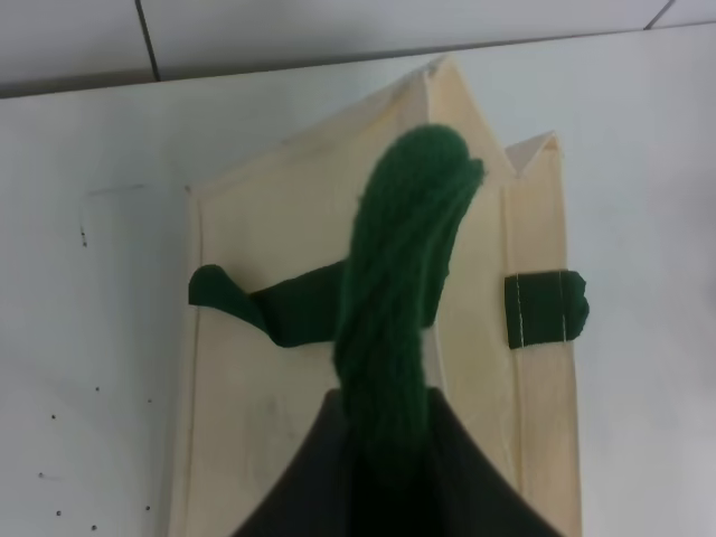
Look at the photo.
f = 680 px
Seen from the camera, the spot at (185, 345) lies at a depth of 448 millimeters.
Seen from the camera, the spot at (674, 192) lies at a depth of 554 millimeters.
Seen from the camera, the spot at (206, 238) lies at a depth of 462 millimeters.
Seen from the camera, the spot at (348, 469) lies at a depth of 93 millimeters.
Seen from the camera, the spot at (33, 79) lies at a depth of 492 millimeters.
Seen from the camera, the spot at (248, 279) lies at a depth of 445 millimeters.
